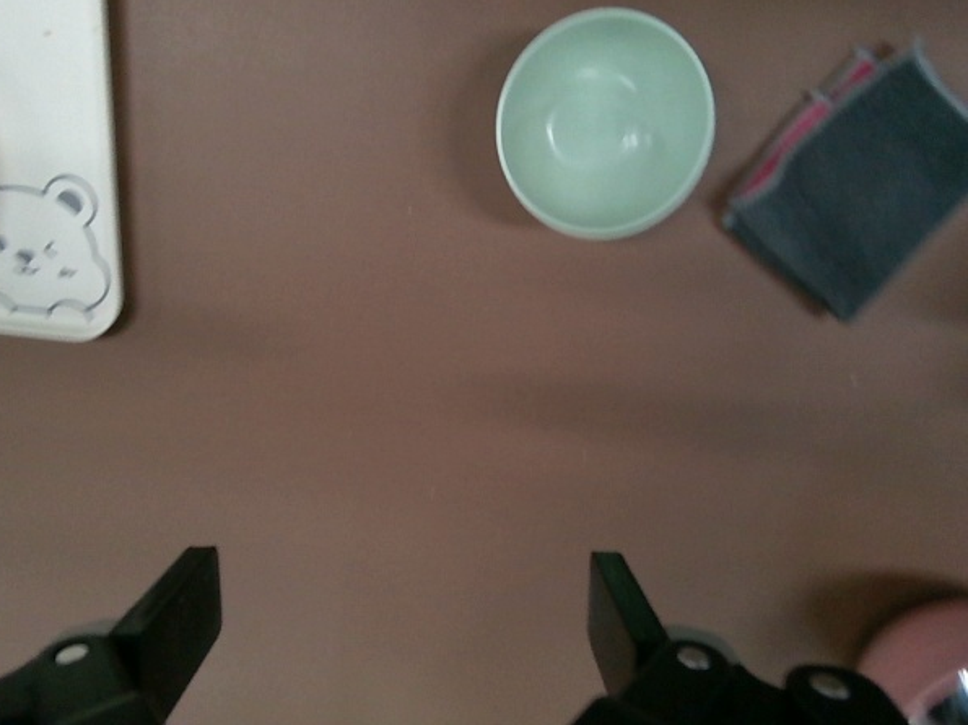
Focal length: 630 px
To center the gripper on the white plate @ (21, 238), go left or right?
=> left
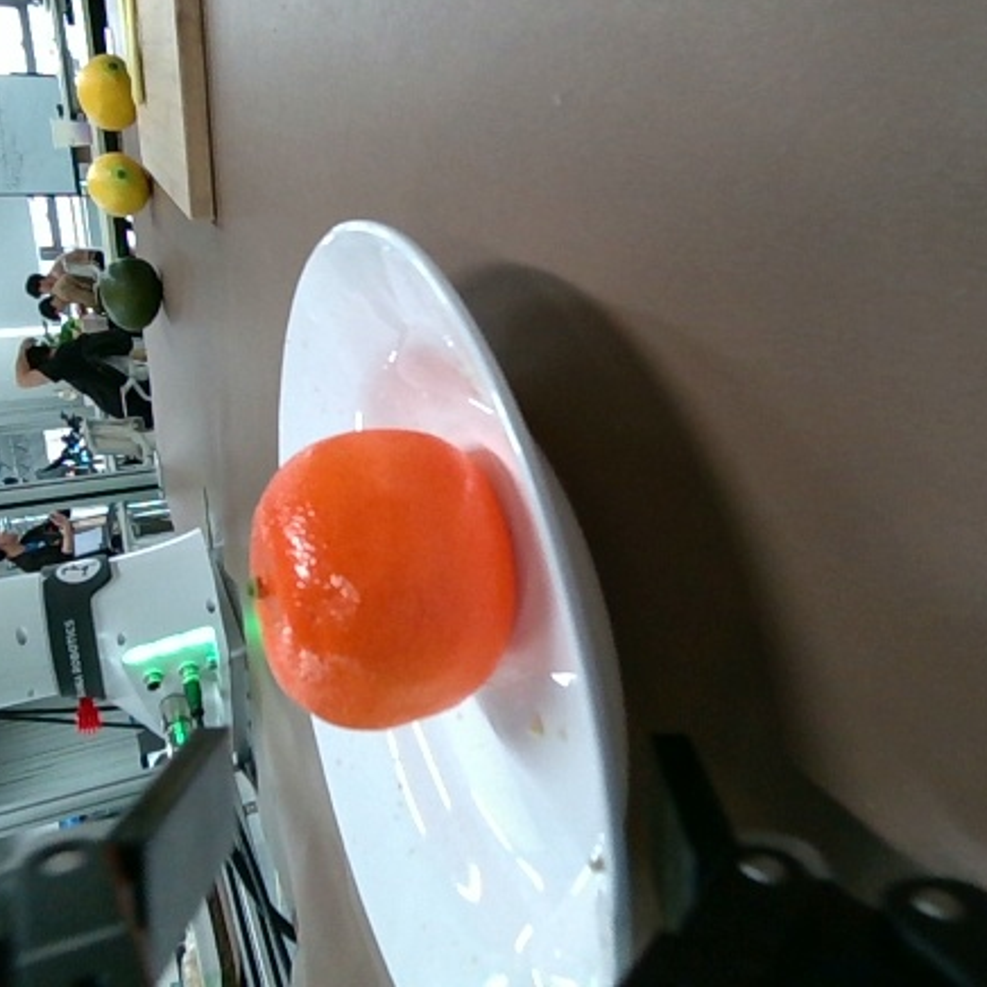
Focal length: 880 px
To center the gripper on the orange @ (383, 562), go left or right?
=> left
